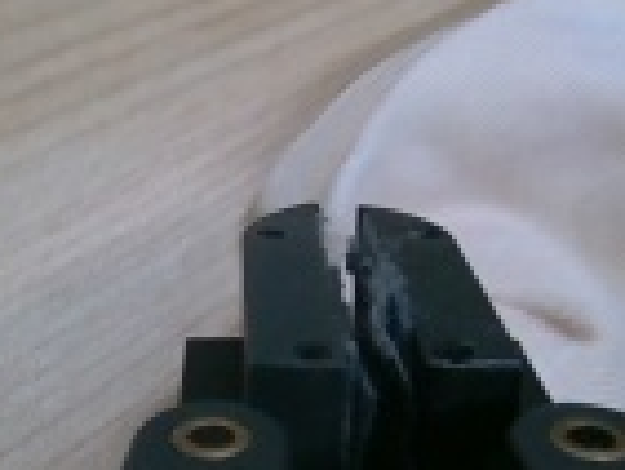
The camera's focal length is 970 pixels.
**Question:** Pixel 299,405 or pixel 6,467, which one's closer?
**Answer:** Pixel 299,405.

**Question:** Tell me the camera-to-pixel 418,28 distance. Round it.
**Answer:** 6 inches.

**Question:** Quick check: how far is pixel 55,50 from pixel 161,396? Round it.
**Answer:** 2 inches.

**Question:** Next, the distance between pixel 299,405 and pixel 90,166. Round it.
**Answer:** 2 inches.

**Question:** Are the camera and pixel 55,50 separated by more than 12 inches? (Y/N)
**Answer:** N.

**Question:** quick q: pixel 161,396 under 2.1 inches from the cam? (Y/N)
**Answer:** N.

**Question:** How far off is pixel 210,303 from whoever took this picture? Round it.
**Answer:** 5 inches.

